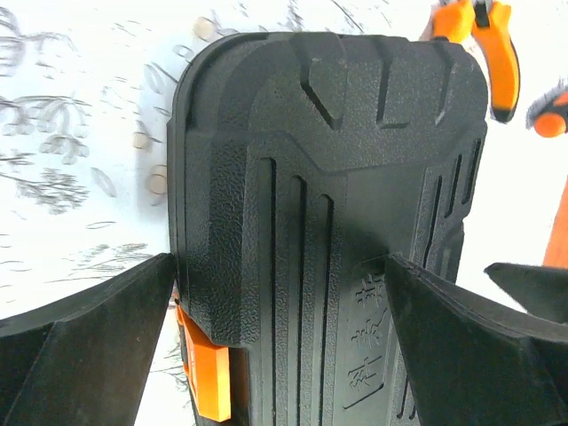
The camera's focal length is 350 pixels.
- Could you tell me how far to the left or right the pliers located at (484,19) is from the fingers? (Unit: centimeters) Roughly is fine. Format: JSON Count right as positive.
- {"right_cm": 13}
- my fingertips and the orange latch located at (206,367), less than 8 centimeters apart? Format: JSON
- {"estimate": true}
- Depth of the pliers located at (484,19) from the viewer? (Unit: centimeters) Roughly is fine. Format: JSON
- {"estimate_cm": 22}
